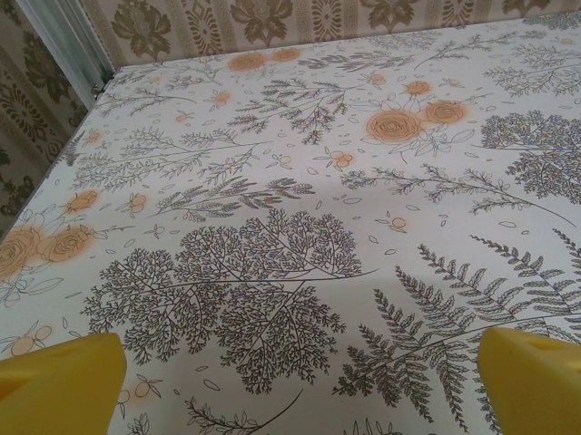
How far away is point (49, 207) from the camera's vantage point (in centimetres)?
25.7

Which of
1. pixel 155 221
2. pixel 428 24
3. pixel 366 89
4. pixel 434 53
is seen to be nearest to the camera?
pixel 155 221

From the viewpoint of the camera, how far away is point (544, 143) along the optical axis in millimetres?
233

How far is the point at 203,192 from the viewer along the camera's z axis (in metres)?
0.25

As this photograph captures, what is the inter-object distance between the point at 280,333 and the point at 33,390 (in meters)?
0.12

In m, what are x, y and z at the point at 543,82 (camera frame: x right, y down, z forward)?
(0.198, -0.108, 0.277)

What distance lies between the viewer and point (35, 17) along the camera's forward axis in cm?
36.6

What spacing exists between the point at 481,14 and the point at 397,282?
361 mm

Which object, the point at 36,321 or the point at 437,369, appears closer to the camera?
the point at 437,369

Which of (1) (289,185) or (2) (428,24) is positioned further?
(2) (428,24)

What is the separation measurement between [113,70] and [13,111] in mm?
137

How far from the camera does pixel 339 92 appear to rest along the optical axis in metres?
0.30

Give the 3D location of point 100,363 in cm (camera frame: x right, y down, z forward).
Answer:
(-4.7, 3.5, 8.5)

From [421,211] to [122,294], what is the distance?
180 mm

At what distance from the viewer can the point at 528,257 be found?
18.2 centimetres

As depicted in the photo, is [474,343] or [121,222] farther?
[121,222]

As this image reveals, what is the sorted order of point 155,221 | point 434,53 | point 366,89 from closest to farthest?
1. point 155,221
2. point 366,89
3. point 434,53

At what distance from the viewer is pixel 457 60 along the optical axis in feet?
1.03

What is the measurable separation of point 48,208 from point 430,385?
27.3cm

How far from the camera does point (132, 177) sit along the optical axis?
0.27m

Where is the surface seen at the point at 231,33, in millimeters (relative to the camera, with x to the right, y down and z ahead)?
(-73, -216, 412)

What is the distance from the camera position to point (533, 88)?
27.4cm

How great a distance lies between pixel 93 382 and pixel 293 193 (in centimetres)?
16.8
